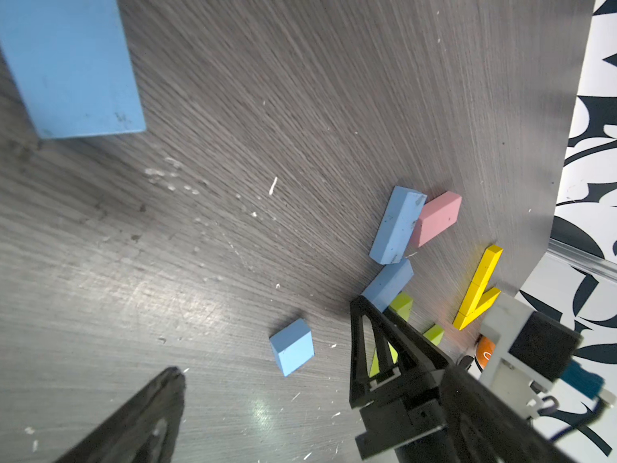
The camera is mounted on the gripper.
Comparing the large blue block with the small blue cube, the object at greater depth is the small blue cube.
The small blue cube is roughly 31 millimetres across.
